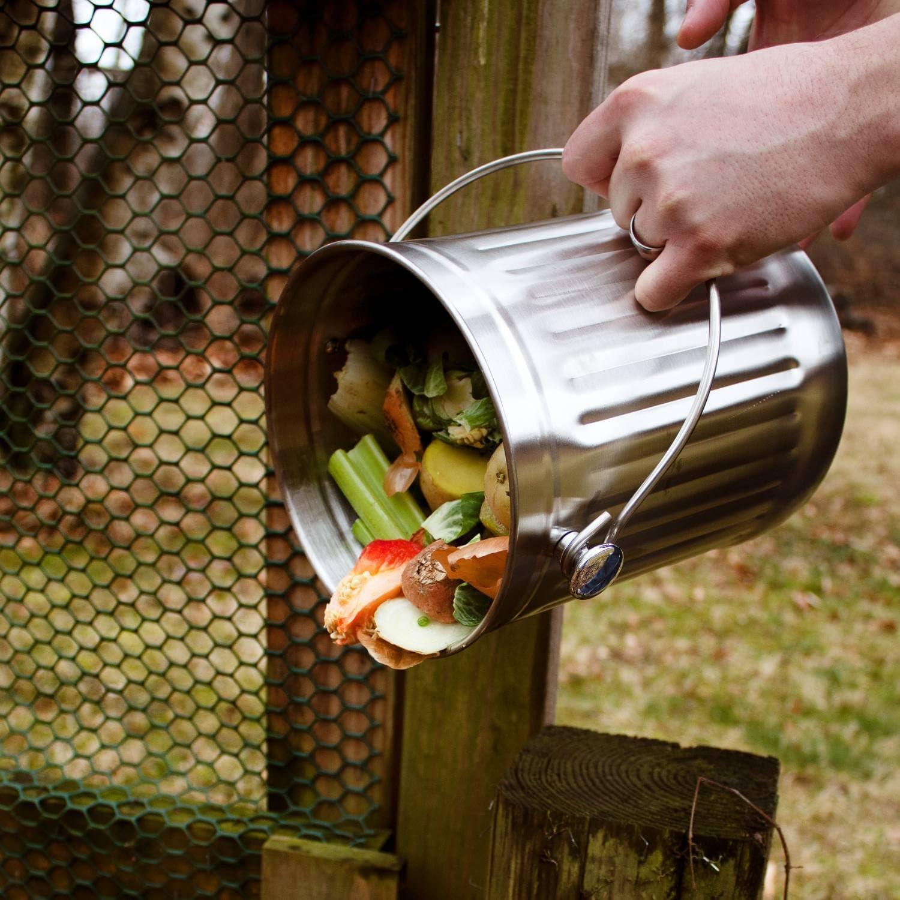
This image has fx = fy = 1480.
The physical width of the stainless steel compost pail seen at [576, 394] comes out to 0.19 metres.
The direct distance between the wooden beam seen at [516, 662] and the bucket handle seen at [578, 543] works out to 0.24 metres.
The z-distance from the camera to the wooden beam seen at [516, 662] is 0.79 metres.
